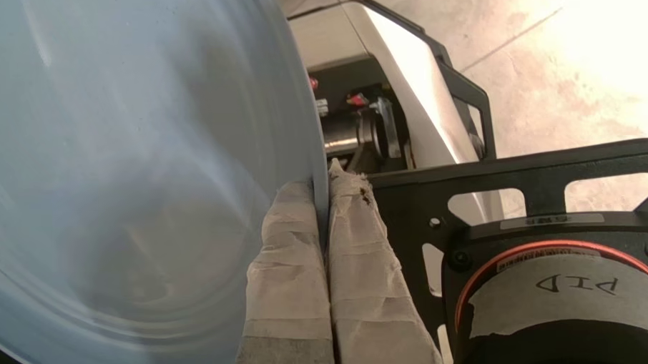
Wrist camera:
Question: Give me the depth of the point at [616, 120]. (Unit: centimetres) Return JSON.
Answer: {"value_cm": 99.4}

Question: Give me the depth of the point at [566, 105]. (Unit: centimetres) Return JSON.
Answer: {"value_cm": 100.7}

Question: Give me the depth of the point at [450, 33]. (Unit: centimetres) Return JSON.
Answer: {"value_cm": 102.5}

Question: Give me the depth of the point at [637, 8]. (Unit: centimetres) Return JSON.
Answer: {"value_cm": 93.1}

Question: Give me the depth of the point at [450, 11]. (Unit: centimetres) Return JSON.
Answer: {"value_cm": 101.6}

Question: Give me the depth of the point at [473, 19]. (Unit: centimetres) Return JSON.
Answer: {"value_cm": 101.0}

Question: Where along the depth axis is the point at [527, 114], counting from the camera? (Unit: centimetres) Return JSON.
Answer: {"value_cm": 103.3}

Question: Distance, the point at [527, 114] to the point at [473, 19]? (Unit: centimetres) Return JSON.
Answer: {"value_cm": 23.0}

